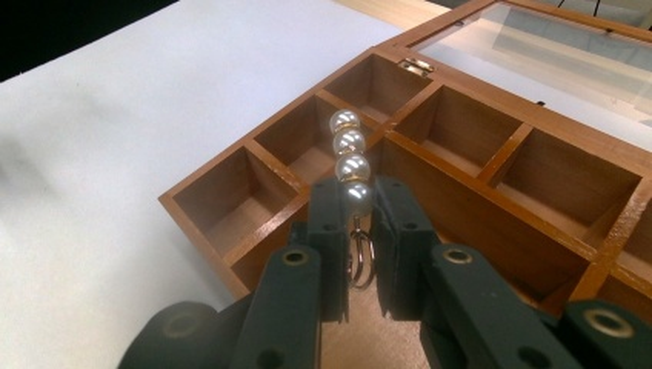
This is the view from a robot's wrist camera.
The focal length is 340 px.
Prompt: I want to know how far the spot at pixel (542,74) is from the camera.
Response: That's 29 cm.

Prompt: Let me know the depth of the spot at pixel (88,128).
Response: Depth: 32 cm.

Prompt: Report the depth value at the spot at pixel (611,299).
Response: I'd say 15 cm.

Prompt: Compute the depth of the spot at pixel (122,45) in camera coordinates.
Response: Maybe 41 cm.

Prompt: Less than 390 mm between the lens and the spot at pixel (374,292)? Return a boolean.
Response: True

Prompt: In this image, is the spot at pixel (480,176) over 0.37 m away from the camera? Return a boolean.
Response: False

